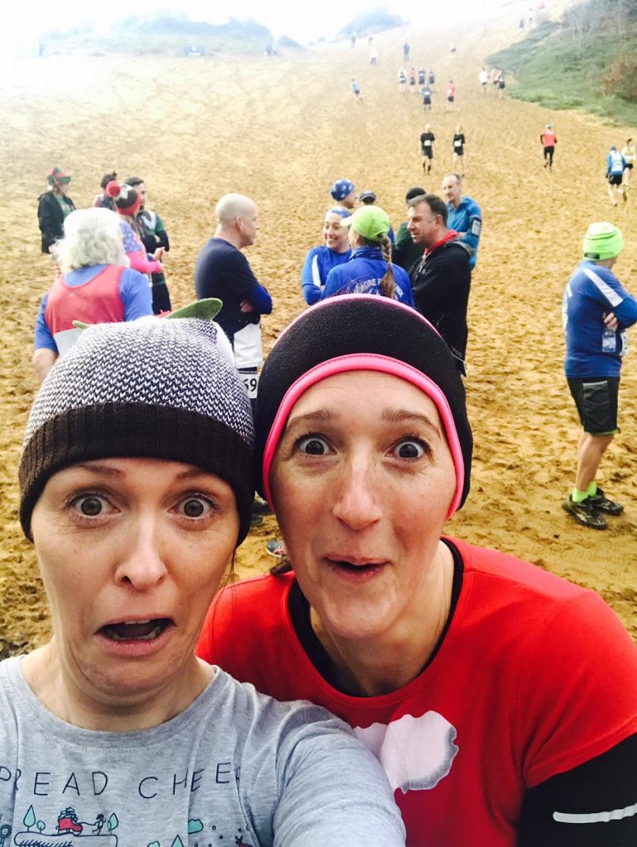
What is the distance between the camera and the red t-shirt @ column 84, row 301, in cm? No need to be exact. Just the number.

293

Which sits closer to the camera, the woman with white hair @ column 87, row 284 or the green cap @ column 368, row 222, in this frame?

woman with white hair

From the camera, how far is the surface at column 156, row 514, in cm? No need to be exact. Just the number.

148

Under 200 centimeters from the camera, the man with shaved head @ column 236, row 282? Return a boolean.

false

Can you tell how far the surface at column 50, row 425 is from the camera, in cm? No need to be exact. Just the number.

151

